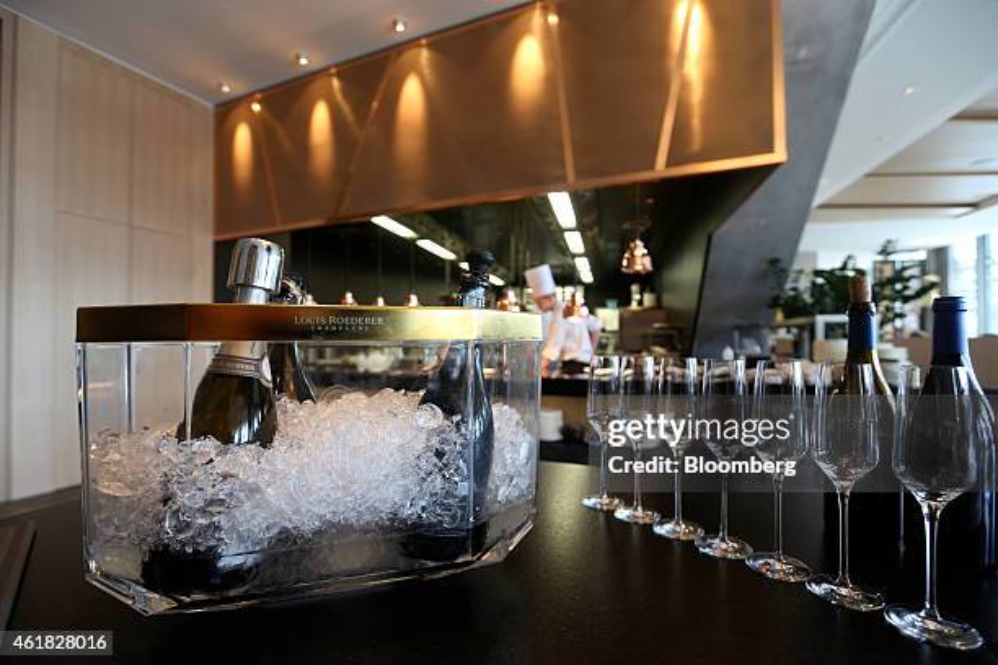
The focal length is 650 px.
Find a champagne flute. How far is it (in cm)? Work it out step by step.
Pixel: (936, 476)
Edges: (933, 642), (943, 365)
Span in the image = √((943 - 933)² + (642 - 365)²) = 277 px
Actual span ≈ 24.9 cm
Distance = focal length · actual span / span in the image = 650 · 24.9 / 277 = 58.4 cm
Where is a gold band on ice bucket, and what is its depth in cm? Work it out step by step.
Pixel: (302, 323)
Edges: (77, 323), (540, 323)
Span in the image = 540 - 77 = 463 px
Actual span ≈ 37.6 cm
Distance = focal length · actual span / span in the image = 650 · 37.6 / 463 = 52.8 cm
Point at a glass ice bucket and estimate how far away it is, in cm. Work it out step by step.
Pixel: (318, 452)
Edges: (83, 471), (537, 429)
Span in the image = √((537 - 83)² + (471 - 429)²) = 456 px
Actual span ≈ 38.6 cm
Distance = focal length · actual span / span in the image = 650 · 38.6 / 456 = 55.0 cm
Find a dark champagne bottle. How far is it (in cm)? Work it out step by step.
Pixel: (230, 424)
Edges: (188, 594), (266, 242)
Span in the image = √((266 - 188)² + (594 - 242)²) = 361 px
Actual span ≈ 31.9 cm
Distance = focal length · actual span / span in the image = 650 · 31.9 / 361 = 57.4 cm
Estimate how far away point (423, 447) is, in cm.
58.0
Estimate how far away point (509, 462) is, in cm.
65.7
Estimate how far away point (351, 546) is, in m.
0.57
